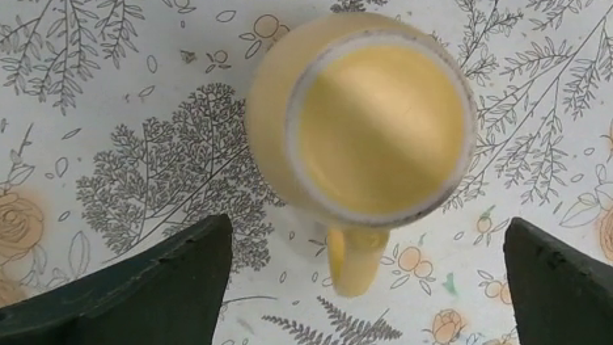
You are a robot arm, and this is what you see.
I'm about to grab the yellow mug at x=362, y=122. How wide is it? (Unit: cm)
Answer:
6.5 cm
